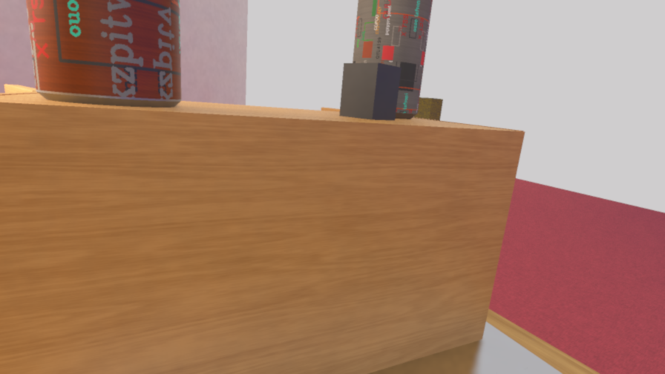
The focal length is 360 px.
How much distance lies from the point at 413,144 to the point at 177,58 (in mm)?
162

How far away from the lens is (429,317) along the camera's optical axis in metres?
0.305

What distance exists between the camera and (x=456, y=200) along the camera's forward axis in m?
0.284

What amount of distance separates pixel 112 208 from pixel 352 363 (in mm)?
206

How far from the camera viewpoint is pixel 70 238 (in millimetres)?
176

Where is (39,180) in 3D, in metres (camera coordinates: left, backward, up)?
(0.136, -0.165, 0.003)

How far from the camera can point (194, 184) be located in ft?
0.640

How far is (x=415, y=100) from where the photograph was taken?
0.352m

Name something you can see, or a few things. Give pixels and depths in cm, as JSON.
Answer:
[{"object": "block", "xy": [369, 90], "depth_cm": 27.6}]

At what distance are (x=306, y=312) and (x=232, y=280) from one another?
60 millimetres

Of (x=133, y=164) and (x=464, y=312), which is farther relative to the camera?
(x=464, y=312)

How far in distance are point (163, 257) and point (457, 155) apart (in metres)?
0.213

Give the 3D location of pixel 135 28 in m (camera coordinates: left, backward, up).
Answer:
(0.102, -0.184, 0.082)

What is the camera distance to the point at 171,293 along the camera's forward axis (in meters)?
0.204

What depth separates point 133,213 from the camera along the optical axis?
0.186m

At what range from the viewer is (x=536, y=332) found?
4.617 ft

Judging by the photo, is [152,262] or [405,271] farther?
[405,271]

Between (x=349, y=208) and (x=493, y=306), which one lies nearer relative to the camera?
(x=349, y=208)
